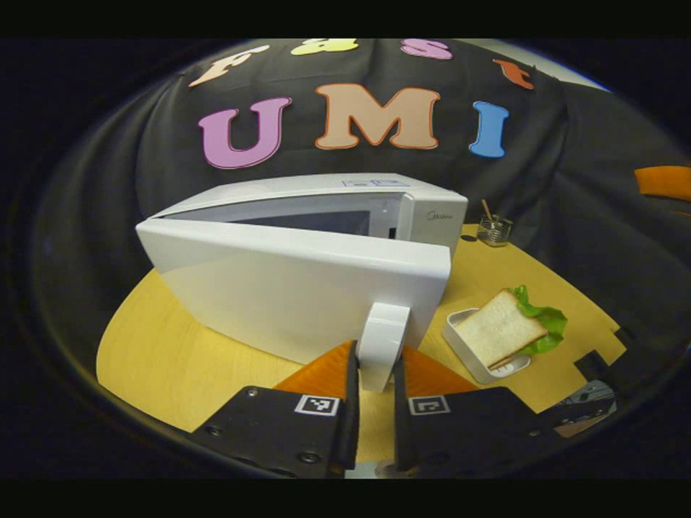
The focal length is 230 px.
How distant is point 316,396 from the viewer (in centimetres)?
7.9

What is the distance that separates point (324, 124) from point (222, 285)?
0.57 meters

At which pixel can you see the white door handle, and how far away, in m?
[381, 342], 0.109 m

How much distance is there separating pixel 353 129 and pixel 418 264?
1.971ft

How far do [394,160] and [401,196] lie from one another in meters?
0.43

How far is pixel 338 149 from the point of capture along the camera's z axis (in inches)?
22.69

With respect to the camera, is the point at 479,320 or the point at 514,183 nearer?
the point at 479,320

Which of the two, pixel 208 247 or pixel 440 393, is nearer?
pixel 440 393

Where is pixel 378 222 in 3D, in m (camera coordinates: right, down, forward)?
(0.040, -0.051, 0.279)

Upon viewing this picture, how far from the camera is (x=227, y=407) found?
0.06 m

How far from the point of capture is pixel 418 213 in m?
0.24

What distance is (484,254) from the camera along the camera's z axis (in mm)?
550

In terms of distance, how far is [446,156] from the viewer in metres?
0.59

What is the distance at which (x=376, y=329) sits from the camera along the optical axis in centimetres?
11.2

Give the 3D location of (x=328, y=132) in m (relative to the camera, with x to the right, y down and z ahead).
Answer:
(-0.058, -0.393, 0.545)

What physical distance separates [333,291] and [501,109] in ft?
2.72

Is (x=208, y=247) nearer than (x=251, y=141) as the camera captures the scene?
Yes

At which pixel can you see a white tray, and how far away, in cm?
(461, 344), 26.6 cm

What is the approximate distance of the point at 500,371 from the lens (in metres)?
0.23
